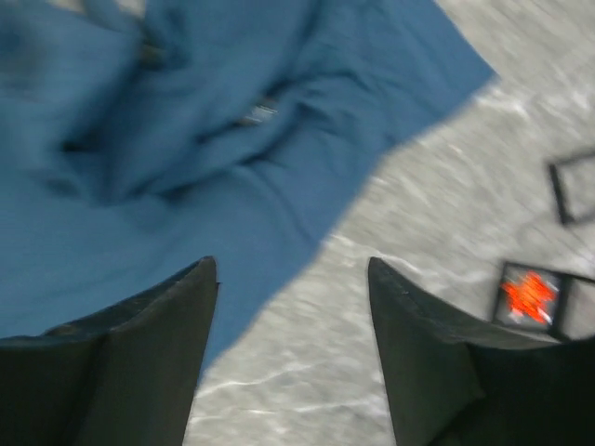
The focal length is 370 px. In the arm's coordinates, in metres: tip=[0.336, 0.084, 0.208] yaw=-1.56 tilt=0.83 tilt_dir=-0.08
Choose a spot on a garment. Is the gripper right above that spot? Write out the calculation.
Garment: pixel (165, 185)
Where the gripper would land: (282, 230)
Gap right in the image ≈ -0.097 m
Gap up in the image ≈ 0.041 m
Image right, in the arm's axes = (cos(yaw), sin(yaw)) = (cos(-1.56), sin(-1.56)) = (0.011, -1.000)
Image up, in the arm's axes = (-sin(yaw), cos(yaw)) = (1.000, 0.011)
Move = gap right · image right + gap up · image up = -0.097 · (0.011, -1.000) + 0.041 · (1.000, 0.011) = (0.040, 0.097) m
New position = tip + move = (0.336, 0.084) + (0.040, 0.097) = (0.376, 0.181) m
Length of the move = √(0.040² + 0.097²) = 0.105 m
Lined up (within 0.02 m)? 0.105 ≥ 0.02, so no
